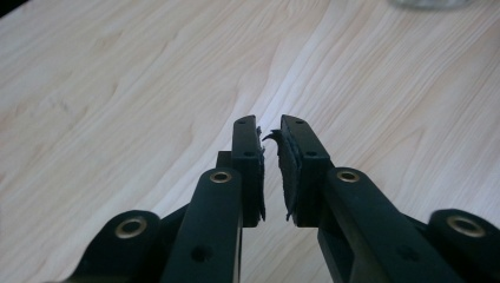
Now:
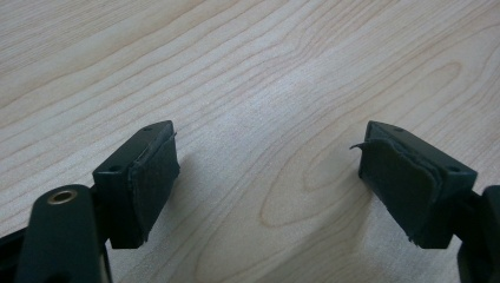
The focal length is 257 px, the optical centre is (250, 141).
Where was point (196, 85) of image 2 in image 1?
hidden
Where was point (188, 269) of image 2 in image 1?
out of view
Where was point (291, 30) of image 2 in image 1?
hidden
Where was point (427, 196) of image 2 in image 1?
on the gripper
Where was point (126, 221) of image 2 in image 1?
on the gripper
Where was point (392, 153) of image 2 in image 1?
on the gripper
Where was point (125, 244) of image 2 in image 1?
on the gripper
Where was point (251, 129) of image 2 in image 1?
hidden
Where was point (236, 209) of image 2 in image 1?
out of view
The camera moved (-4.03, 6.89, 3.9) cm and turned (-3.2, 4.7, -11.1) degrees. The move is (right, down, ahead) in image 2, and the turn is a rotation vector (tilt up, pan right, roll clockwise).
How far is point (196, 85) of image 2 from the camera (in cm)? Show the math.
In image 1: hidden, so can't triangulate
Estimated depth ~ 12.4 cm
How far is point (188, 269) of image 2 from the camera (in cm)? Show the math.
In image 1: out of view, so can't triangulate
Estimated depth ~ 8.9 cm
